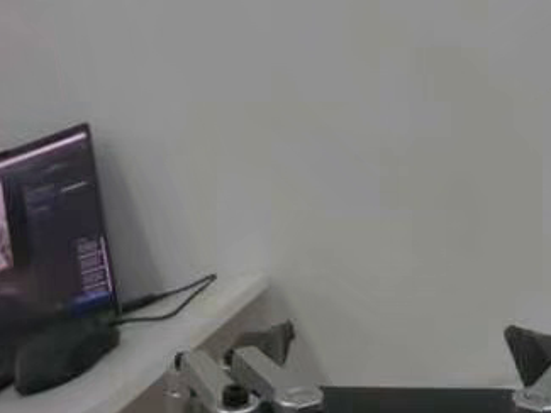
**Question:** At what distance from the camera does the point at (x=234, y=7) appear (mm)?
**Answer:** Close to 687 millimetres.

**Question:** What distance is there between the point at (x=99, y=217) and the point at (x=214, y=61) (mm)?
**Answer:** Roughly 242 millimetres in a straight line.

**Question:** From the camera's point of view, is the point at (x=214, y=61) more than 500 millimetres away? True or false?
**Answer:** True.

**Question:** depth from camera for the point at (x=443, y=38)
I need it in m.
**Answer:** Close to 0.59 metres.

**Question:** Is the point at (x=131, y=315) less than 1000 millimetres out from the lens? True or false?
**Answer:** True.

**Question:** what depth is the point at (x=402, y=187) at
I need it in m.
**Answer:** 0.63 metres.

